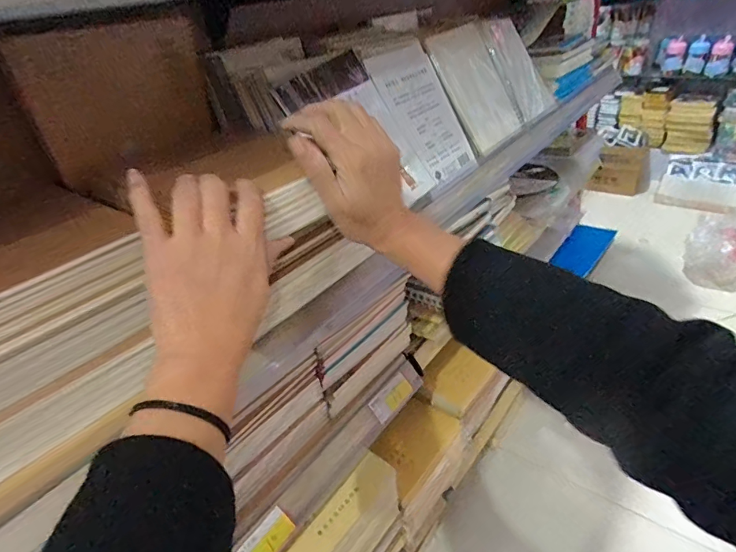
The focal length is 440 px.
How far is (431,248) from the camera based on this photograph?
0.359m

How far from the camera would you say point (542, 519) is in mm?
895

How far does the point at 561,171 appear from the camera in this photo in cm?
118.9

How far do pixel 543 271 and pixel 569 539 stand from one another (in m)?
0.797

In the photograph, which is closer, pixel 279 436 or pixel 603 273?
pixel 279 436

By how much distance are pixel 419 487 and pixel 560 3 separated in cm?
110.2

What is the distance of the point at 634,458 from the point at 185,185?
34.7 cm

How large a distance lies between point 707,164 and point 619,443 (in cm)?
212.3

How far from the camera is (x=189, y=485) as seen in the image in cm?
22.9

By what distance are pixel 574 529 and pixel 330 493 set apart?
1.949 ft

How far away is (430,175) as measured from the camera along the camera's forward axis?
61.2 cm

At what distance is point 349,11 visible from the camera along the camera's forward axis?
641 mm

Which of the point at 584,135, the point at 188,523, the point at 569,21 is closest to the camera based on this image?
the point at 188,523

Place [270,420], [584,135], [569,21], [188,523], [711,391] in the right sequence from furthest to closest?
1. [584,135]
2. [569,21]
3. [270,420]
4. [711,391]
5. [188,523]

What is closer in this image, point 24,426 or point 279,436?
point 24,426

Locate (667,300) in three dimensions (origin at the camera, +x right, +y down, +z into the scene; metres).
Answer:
(1.056, 0.087, 1.542)

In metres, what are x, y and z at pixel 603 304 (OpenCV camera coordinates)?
(0.165, 0.020, 0.306)

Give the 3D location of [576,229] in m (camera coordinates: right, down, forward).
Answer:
(0.647, -0.144, 1.355)

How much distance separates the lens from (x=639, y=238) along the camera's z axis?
1.655 metres

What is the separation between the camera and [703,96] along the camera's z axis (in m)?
1.926

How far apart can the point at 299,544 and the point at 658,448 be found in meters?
0.426

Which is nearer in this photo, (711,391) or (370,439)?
(711,391)

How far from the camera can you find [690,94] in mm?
1950
